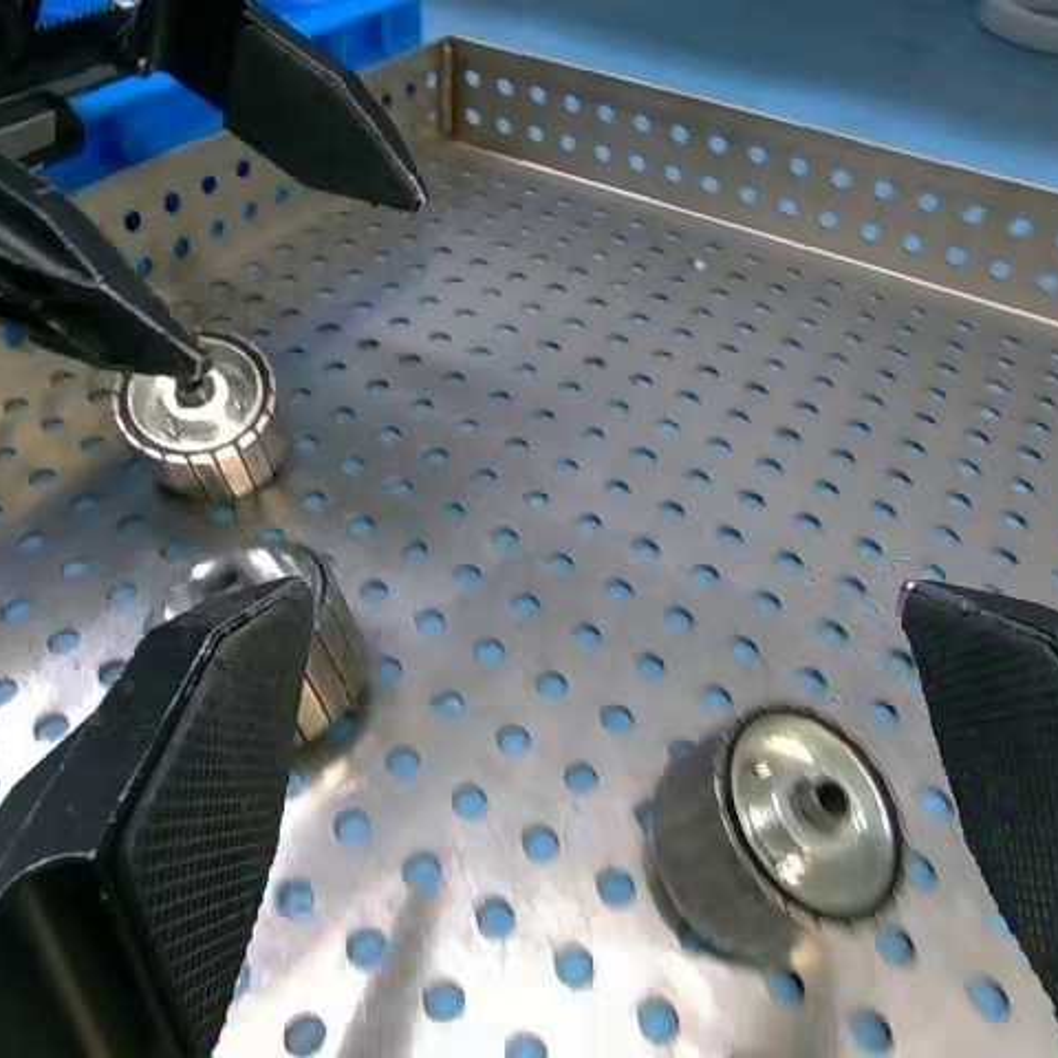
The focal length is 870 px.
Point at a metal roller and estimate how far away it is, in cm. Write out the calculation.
Location: (779, 843)
Edges: (664, 882), (882, 781)
Size in the image = √((882 − 664)² + (882 − 781)²) = 240 px
True size ≈ 3.9 cm
Depth = focal length × true size / size in the image = 870 × 3.9 / 240 = 14.1 cm
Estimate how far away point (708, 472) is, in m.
0.223
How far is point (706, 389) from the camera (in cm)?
24.8
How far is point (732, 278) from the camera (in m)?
0.296
